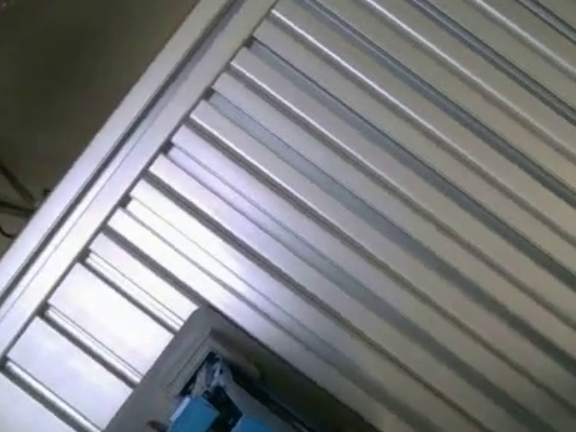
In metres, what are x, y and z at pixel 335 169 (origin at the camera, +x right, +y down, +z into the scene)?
(0.027, -0.027, 0.348)

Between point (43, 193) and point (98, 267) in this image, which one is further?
point (43, 193)

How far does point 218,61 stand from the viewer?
349 mm

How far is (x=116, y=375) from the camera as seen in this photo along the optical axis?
0.322 meters

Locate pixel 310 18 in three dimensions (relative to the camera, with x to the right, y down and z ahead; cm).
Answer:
(1.2, -11.7, 36.0)

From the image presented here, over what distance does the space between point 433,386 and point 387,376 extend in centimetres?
2.7

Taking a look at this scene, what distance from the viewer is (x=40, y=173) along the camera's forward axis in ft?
3.717

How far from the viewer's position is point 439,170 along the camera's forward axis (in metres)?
0.353

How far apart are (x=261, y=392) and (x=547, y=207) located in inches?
7.85

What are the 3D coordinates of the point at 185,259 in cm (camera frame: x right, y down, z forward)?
(-5.9, 2.5, 33.3)

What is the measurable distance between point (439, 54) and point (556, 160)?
0.092 m

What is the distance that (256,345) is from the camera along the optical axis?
326 millimetres

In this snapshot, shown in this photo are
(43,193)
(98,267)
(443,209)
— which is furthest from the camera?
(43,193)

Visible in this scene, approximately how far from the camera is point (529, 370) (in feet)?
1.130

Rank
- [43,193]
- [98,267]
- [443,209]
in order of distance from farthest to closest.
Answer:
1. [43,193]
2. [443,209]
3. [98,267]

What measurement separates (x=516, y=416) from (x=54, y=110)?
106.6 cm

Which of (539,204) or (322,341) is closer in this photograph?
(322,341)

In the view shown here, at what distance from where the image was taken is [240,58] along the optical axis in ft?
1.153

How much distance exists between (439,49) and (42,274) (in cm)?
26.9

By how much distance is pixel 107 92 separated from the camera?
1.168 m

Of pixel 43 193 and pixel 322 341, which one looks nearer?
pixel 322 341

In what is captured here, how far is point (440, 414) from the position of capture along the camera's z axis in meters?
0.336

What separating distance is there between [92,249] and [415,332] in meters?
0.193
